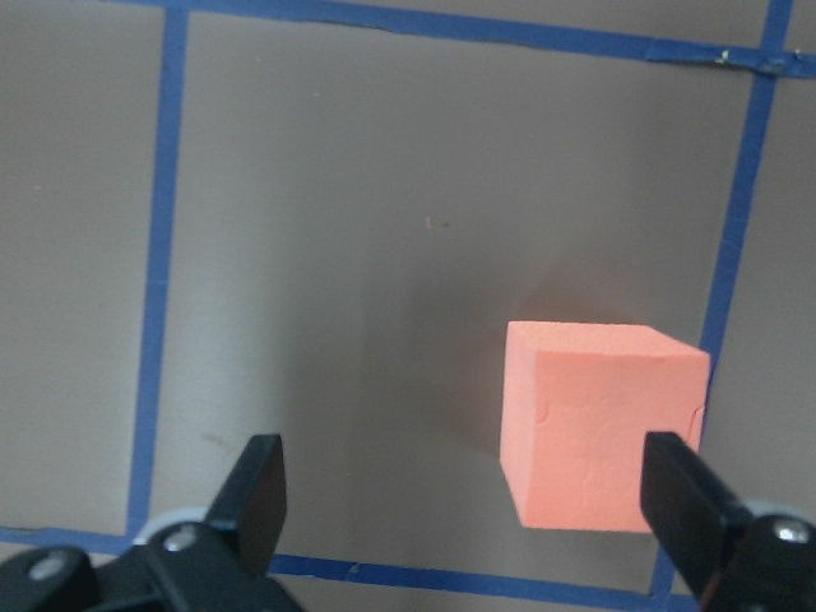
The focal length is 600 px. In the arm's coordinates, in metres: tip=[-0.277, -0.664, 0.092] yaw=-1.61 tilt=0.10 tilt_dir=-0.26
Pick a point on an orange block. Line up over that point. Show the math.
Orange block: pixel (588, 385)
Where the gripper would land: (445, 366)
Offset right in the picture: about 0.046 m
Offset up in the picture: about 0.006 m (measured in the arm's xy plane; from this camera angle, the point appears below the landing spot)
Picture right, in the arm's axes = (cos(yaw), sin(yaw)) = (cos(-1.61), sin(-1.61)) = (-0.039, -0.999)
Picture up, in the arm's axes = (-sin(yaw), cos(yaw)) = (0.999, -0.039)
Move = offset right * picture right + offset up * picture up = 0.046 * (-0.039, -0.999) + 0.006 * (0.999, -0.039) = (0.004, -0.046) m
Target = tip + move = (-0.277, -0.664) + (0.004, -0.046) = (-0.273, -0.710) m
Length of the move = sqrt(0.004^2 + (-0.046)^2) = 0.046 m
Lined up already (within 0.02 m)? 0.046 >= 0.02, so no
